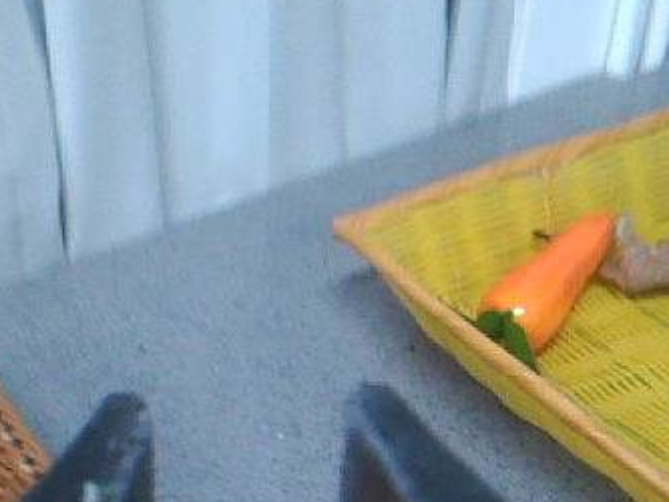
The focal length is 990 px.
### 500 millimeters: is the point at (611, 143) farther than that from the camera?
Yes

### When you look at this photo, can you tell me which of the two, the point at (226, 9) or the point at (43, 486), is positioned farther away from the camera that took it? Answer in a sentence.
Of the point at (226, 9) and the point at (43, 486), the camera is farther from the point at (226, 9).

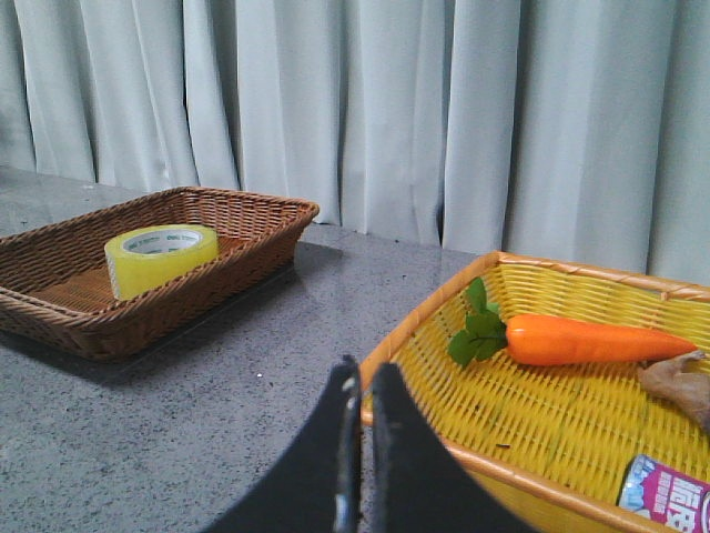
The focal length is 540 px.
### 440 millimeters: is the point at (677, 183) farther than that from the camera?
Yes

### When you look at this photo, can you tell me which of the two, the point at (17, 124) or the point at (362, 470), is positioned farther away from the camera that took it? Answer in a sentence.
Of the point at (17, 124) and the point at (362, 470), the camera is farther from the point at (17, 124).

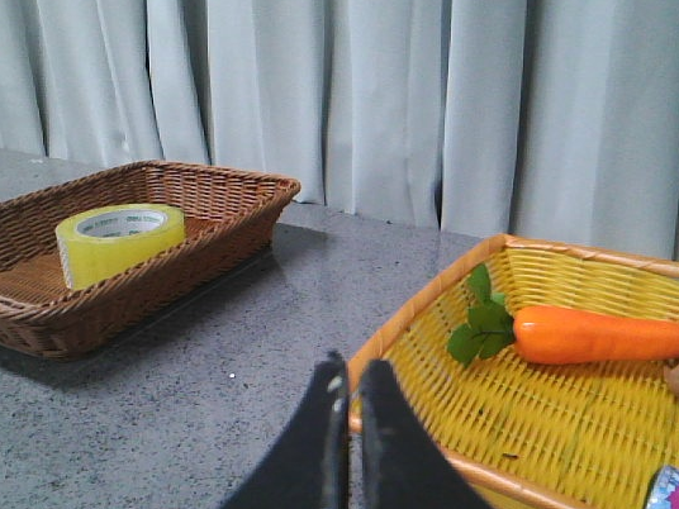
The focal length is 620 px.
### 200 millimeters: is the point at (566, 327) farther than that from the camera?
Yes

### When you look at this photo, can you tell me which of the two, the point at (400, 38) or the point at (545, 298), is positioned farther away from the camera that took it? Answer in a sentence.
Of the point at (400, 38) and the point at (545, 298), the camera is farther from the point at (400, 38).

